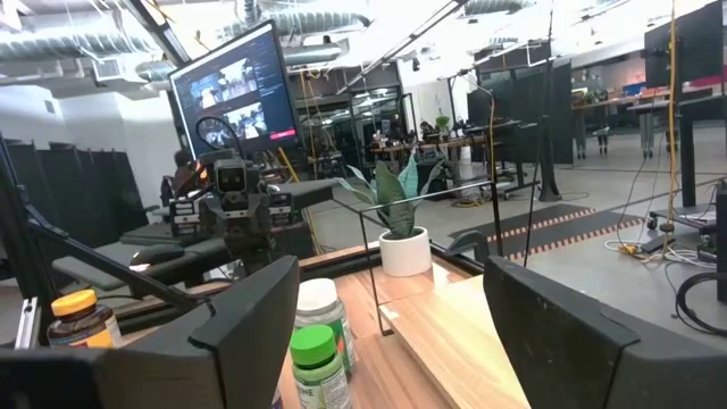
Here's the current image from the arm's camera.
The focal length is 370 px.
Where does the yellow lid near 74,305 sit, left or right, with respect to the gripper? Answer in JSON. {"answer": "left"}
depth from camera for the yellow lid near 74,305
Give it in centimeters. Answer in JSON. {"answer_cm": 37.2}
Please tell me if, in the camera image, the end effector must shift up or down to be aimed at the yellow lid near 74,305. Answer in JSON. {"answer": "down"}
